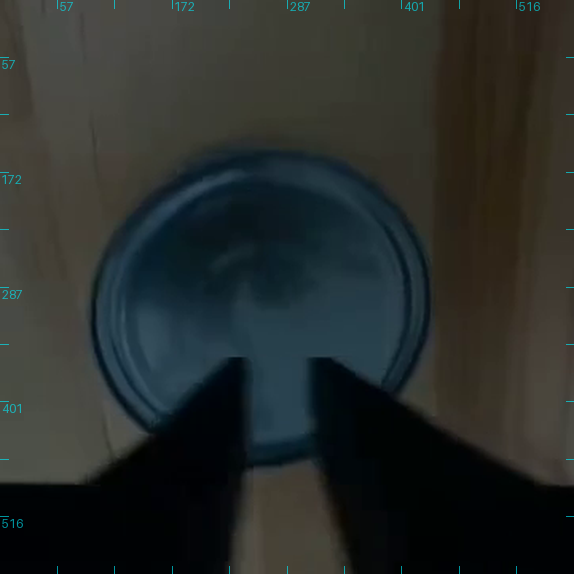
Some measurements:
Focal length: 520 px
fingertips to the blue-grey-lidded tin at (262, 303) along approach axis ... 3.4 cm
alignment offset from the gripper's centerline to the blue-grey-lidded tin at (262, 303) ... 0.1 cm left; 0.3 cm up
